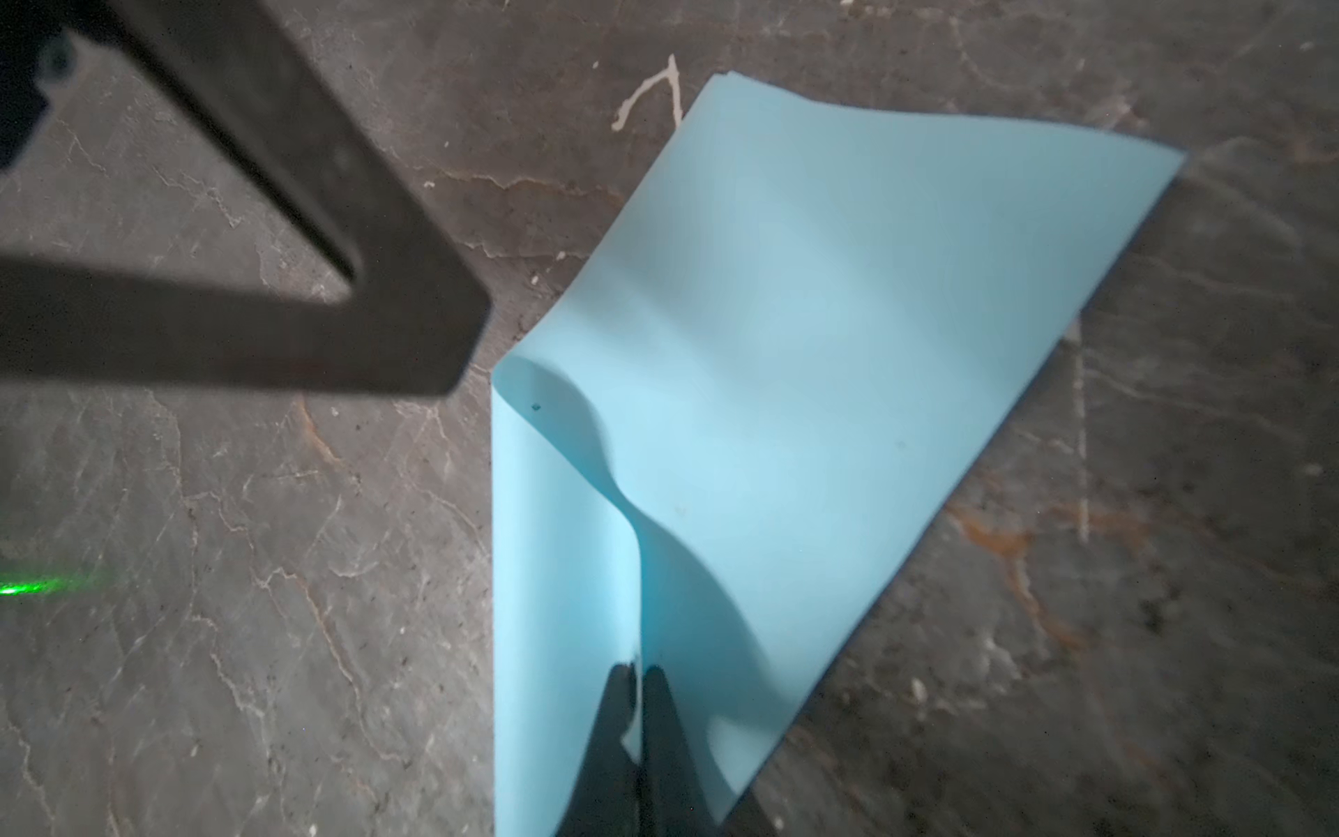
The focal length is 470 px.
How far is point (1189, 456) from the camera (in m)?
0.08
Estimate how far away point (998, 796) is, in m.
0.08
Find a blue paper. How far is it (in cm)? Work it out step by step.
Pixel: (839, 277)
Endpoints: (495, 758), (943, 115)
Apparent span = sqrt((943 - 495)^2 + (758 - 115)^2) = 784 px
Real span ≈ 16.7 cm
Depth = focal length * real span / apparent span = 470 * 16.7 / 784 = 10.0 cm
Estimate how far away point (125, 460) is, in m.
0.18
